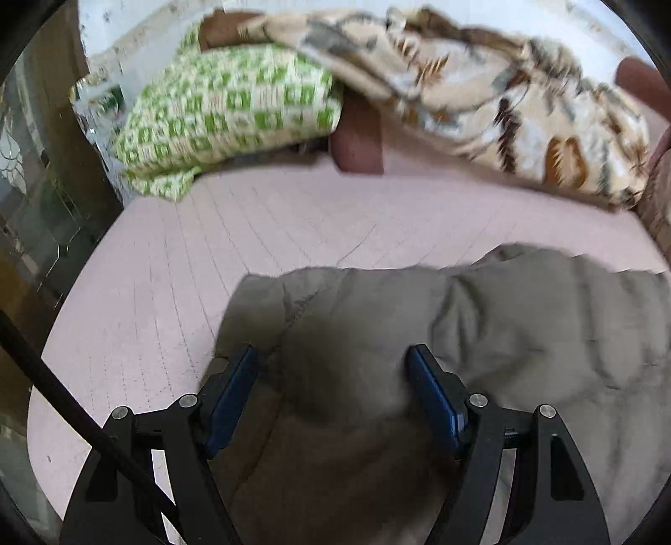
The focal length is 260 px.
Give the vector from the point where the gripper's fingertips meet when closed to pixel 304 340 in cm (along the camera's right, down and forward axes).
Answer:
(-1.5, -0.5, -0.4)

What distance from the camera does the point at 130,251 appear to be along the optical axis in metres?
0.352

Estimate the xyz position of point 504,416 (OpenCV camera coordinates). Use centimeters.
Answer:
(5.4, 4.4, 6.1)

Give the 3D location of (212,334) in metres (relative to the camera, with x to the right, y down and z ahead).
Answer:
(-0.124, 0.056, 0.240)

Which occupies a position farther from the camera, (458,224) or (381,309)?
(458,224)

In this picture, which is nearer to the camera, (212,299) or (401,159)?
(212,299)

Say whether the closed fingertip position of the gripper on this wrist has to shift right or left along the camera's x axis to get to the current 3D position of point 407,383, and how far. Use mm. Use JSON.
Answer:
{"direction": "right", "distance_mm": 33}

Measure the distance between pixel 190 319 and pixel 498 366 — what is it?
28.5 centimetres

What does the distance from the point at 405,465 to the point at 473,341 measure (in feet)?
0.230

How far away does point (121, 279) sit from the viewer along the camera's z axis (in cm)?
31.3

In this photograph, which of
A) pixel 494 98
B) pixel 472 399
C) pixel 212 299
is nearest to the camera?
pixel 472 399

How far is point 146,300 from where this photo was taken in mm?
279

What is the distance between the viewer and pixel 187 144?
14.07 inches

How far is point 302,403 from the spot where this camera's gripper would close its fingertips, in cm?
3.3

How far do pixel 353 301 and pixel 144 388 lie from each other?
243 millimetres

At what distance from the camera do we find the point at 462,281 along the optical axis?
5.65 inches

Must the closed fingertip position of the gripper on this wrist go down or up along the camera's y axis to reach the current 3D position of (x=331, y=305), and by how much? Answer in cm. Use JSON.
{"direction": "up", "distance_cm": 2.2}

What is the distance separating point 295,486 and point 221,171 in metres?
0.524

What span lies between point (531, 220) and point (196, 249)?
515 mm

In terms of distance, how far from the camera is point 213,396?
0.073m

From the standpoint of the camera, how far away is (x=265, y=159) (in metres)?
0.458

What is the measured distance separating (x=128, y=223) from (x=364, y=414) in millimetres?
576

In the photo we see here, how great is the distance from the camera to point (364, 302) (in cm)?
13.3

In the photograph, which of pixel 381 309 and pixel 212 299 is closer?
pixel 381 309

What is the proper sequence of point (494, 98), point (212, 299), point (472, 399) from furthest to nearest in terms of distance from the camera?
point (494, 98), point (212, 299), point (472, 399)

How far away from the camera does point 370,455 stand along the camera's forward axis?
3.58 inches

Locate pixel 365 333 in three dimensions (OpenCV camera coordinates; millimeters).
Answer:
(14, 25, 121)
